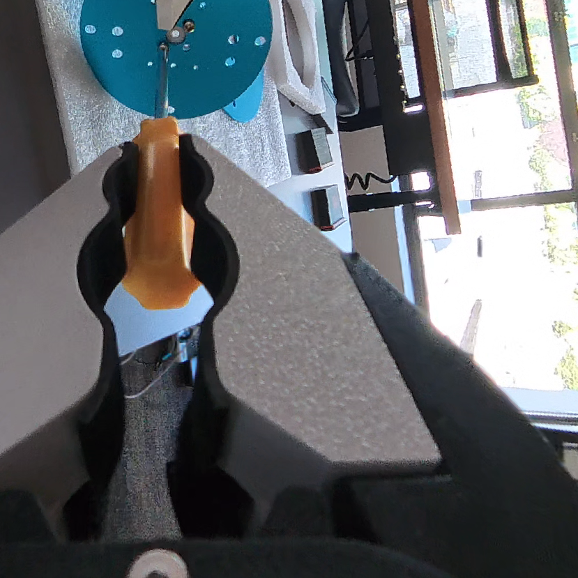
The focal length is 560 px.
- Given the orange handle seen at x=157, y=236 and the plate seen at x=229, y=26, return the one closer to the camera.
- The orange handle
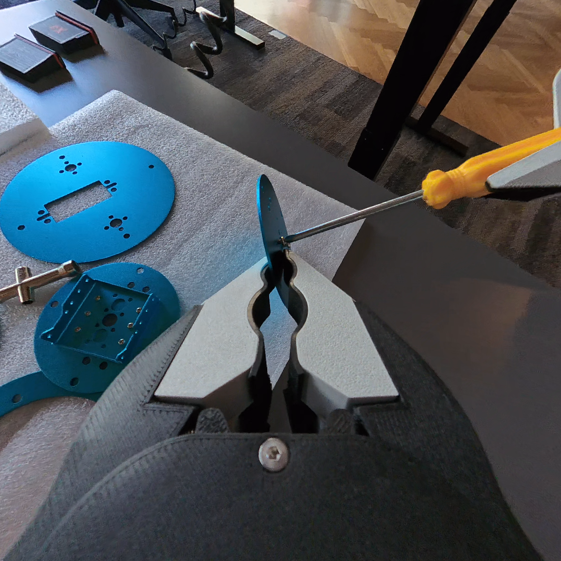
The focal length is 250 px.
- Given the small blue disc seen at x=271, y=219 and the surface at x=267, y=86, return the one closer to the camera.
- The small blue disc seen at x=271, y=219
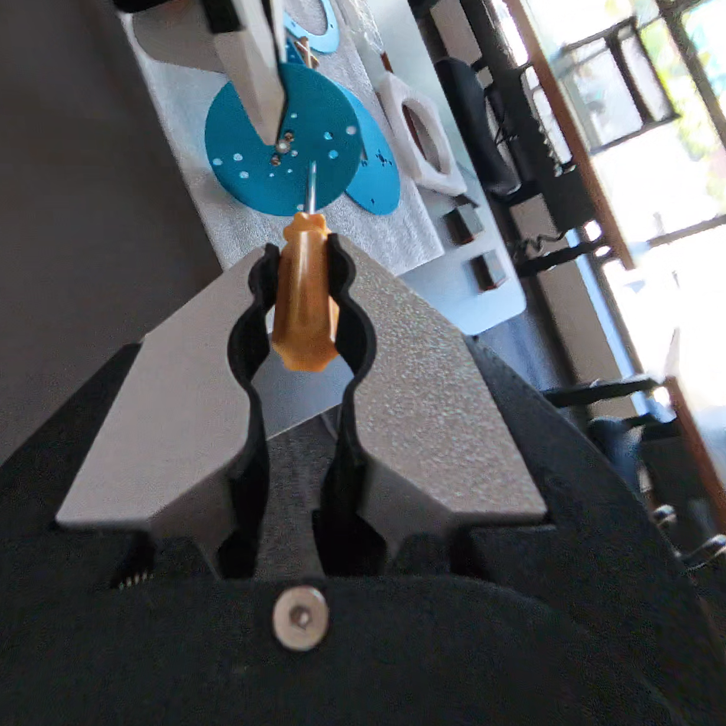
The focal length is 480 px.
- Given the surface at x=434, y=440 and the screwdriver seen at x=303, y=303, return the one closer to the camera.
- The surface at x=434, y=440
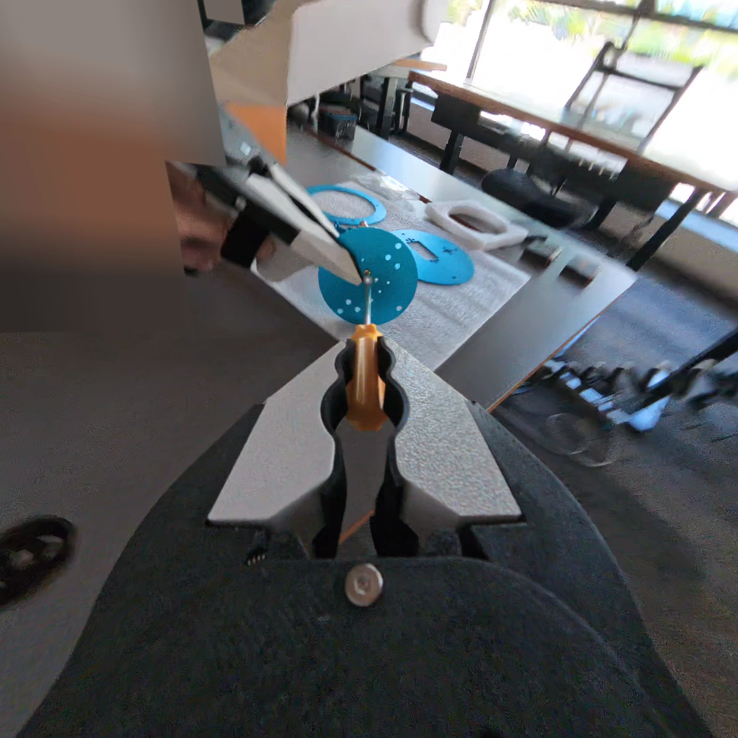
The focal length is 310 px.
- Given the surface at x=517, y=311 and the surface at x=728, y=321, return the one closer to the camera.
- The surface at x=517, y=311
